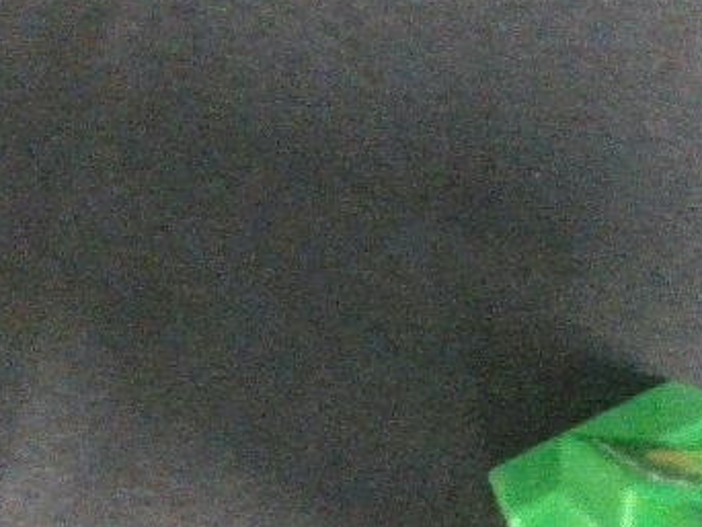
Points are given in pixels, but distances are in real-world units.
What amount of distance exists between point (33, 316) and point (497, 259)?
69 mm

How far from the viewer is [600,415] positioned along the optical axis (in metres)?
0.173

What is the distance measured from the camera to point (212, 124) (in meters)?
0.185

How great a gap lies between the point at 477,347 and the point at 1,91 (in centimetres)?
8.0

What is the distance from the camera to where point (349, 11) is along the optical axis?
185 millimetres

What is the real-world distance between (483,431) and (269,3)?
7.1cm

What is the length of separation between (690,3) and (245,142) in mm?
68

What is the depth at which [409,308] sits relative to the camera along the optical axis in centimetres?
18.3

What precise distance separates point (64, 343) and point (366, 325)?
45 millimetres

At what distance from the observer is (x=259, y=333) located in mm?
184

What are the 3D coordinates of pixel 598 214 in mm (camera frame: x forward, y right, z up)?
(182, 36, 7)

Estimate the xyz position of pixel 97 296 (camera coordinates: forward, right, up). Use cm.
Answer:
(18.6, -3.7, -0.5)

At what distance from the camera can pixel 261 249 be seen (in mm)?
185

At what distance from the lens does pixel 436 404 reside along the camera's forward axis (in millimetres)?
183

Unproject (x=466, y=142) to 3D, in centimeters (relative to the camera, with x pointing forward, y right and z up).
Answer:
(18.3, 1.7, 1.8)

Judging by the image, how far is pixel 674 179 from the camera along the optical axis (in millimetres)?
182

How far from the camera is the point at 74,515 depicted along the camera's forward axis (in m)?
0.185

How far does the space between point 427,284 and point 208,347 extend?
0.111 feet
